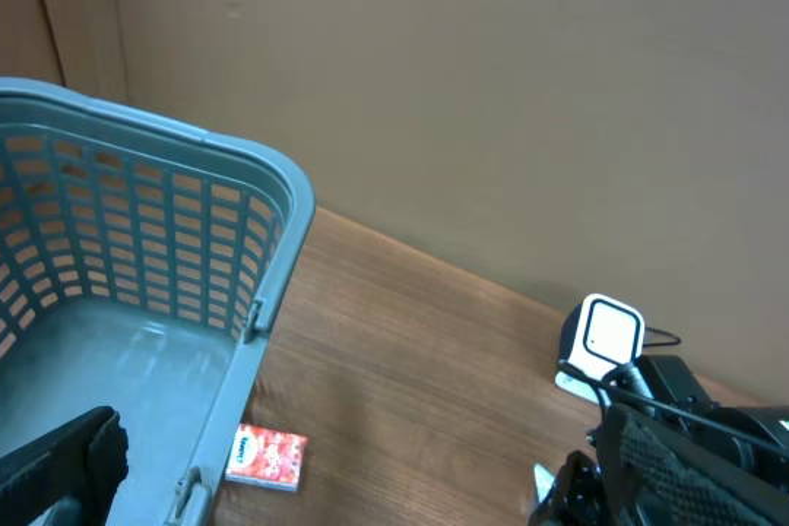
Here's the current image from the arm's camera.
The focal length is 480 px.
- Assume the basket at x=104, y=224 stays where it is. Does the gripper need to move right to align with it?
[1] Yes
[2] No
- 2
- Right or left — which way should the gripper go to back away from the red packet at x=266, y=455?
[1] right
[2] left
- 1
- Suppose the gripper extends 0.6 m forward. Do the fingertips end up beyond the point level with the red packet at x=266, y=455?
[1] No
[2] Yes
- 2
- Down or up in the picture: which way must the red packet at x=266, y=455 go to end up at the basket at x=104, y=224?
[1] up
[2] down
- 1
